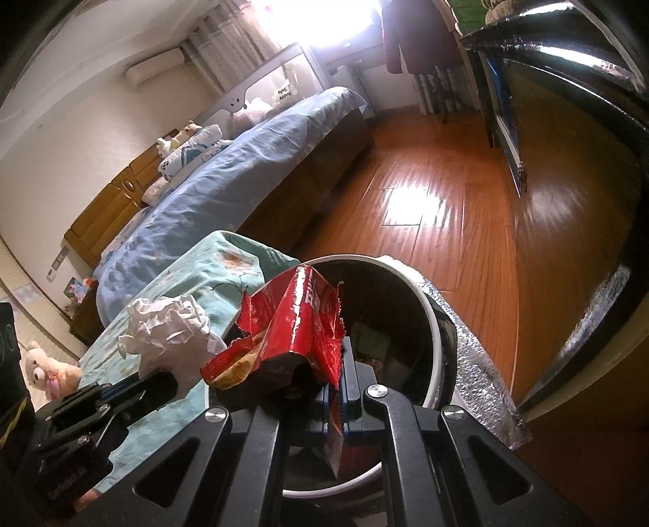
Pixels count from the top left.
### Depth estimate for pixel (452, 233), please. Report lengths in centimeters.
The depth is 79.7 centimeters.

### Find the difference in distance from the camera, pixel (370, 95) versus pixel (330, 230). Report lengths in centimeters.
My estimate is 78.0 centimeters.

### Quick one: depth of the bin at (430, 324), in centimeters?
It's roughly 14.5 centimeters from the lens.

